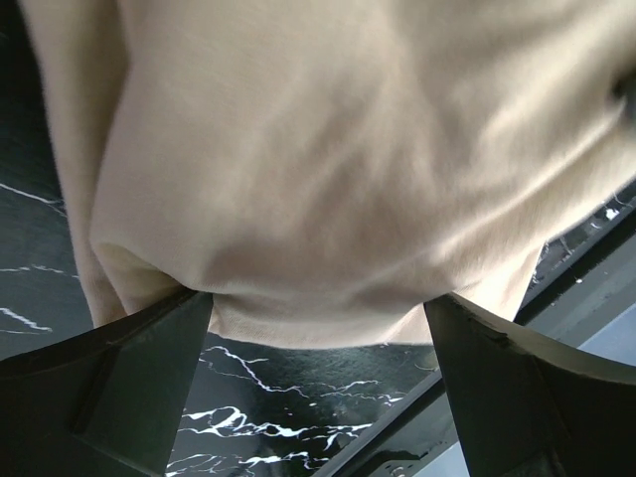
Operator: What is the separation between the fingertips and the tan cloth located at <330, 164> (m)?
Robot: Roughly 0.065 meters
